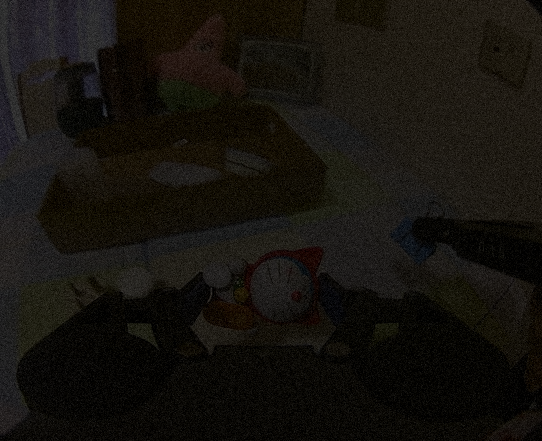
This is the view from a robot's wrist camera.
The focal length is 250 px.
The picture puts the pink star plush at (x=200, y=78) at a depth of 18.1 inches.
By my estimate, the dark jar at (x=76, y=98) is 15.6 inches from the camera.
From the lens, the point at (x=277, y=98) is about 23.6 inches away.
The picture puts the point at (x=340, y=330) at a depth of 2.7 inches.
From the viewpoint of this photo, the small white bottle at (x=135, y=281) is 7.6 inches away.
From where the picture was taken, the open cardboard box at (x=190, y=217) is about 10.2 inches away.
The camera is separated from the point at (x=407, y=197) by 14.2 inches.
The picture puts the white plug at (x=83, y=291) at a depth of 7.2 inches.
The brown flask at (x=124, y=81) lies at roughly 16.3 inches from the camera.
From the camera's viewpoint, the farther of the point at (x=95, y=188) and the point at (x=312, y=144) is the point at (x=312, y=144).
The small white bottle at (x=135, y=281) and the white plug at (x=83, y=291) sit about 2.3 inches from each other.
